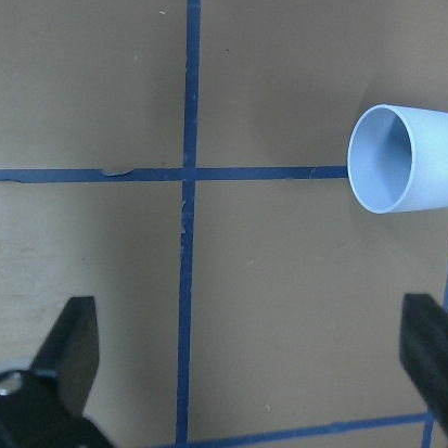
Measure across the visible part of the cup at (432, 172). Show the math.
Actual size ≈ 6.9 cm
Edges: (432, 111), (432, 208)
Apparent size = 208 - 111 = 97 px
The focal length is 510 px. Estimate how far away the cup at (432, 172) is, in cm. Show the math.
Distance = focal length · actual size / apparent size = 510 · 6.9 / 97 = 36.3 cm
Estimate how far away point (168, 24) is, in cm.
36.0
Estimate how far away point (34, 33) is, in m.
0.344
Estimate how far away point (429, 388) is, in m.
0.126
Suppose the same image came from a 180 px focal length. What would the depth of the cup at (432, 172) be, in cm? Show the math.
Distance = focal length · actual size / apparent size = 180 · 6.9 / 97 = 12.8 cm
